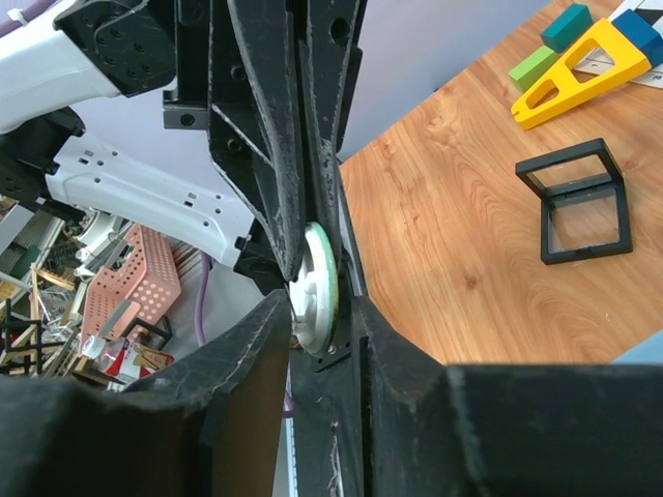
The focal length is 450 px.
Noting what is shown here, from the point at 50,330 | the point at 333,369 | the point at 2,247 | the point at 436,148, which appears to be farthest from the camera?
the point at 50,330

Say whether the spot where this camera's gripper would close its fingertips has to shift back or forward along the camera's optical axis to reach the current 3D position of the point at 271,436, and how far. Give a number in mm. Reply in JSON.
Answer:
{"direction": "back", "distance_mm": 40}

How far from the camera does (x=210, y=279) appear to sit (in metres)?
0.823

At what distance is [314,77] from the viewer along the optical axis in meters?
0.141

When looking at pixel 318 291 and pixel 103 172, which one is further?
pixel 103 172

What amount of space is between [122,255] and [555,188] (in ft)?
2.999

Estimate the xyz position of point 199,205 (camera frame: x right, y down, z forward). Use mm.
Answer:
(-135, -44, 458)

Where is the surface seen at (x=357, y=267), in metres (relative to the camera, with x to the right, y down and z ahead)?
(0.034, 0.024, 0.569)

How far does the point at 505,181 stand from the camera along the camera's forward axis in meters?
0.477

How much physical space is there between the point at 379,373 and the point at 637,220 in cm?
37.4

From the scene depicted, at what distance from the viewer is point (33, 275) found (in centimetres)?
319.9

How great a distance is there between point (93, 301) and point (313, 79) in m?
0.956

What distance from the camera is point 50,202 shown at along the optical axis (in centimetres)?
46.6

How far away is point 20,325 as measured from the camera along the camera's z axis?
2.889 metres

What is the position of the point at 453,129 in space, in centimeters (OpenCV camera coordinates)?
(16.1, -15.7, 58.5)

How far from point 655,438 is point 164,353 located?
2.536 ft

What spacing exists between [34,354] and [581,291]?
3.197m

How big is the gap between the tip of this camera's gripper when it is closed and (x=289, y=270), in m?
0.017

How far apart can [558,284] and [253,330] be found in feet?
1.127

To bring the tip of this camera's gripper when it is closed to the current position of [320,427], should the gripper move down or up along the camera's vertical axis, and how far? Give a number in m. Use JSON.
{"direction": "down", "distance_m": 0.168}

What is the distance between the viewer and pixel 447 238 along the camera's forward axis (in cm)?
48.9

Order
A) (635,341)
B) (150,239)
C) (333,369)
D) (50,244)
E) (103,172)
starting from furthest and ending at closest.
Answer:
(50,244), (150,239), (333,369), (103,172), (635,341)

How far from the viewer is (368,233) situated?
58.7 centimetres

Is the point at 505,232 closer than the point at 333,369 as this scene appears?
Yes

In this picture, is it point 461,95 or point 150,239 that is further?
point 150,239

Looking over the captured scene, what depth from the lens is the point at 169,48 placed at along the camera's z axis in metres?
0.246

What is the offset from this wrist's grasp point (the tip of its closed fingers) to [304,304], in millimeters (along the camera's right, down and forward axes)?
(-4, 0, -14)
